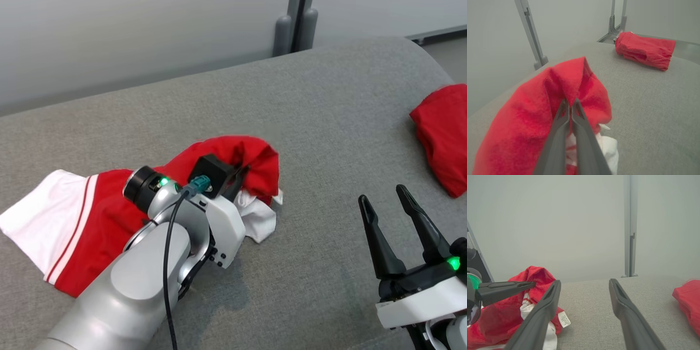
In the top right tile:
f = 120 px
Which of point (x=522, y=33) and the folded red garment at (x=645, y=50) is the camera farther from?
point (x=522, y=33)
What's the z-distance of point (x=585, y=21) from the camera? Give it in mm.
roughly 930 mm
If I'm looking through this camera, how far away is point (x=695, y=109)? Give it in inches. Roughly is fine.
roughly 10 in
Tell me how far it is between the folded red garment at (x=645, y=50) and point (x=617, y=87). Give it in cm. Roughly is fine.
roughly 13 cm
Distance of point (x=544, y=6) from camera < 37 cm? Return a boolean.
false
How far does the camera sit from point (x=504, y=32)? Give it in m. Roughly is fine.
roughly 0.50 m
